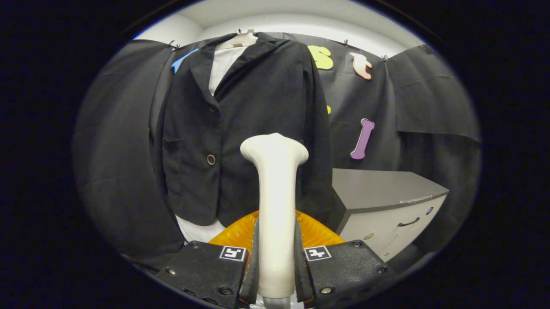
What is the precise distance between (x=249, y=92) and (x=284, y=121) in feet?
0.34

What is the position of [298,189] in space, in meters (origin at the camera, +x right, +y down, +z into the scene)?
(0.039, 0.077, 0.269)

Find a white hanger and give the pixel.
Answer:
[239, 39]

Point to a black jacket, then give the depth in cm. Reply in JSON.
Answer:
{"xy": [253, 120], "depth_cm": 25.7}

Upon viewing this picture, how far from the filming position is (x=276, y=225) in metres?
0.10

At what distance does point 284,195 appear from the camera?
0.398 feet

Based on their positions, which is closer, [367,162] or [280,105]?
[280,105]

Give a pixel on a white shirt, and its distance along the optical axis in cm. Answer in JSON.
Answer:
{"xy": [223, 64], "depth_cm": 25.5}

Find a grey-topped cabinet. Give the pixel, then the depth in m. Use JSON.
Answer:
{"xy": [378, 189], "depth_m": 0.290}

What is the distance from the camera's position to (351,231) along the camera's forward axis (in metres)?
0.24

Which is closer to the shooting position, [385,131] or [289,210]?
[289,210]

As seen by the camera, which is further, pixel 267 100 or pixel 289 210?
pixel 267 100

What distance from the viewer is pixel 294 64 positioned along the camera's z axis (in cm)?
25.9

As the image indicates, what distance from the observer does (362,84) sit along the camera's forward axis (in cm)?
66.1

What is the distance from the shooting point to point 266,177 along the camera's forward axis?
133mm

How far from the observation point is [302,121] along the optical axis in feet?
0.88

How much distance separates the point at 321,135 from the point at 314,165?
3.02 inches

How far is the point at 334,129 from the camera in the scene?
28.63 inches

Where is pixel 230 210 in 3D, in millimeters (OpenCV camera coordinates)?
(-106, 136, 265)

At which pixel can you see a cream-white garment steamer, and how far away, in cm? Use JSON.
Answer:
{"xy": [275, 180], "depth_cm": 12.9}

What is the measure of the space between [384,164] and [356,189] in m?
0.72

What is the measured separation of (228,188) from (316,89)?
32.0 centimetres
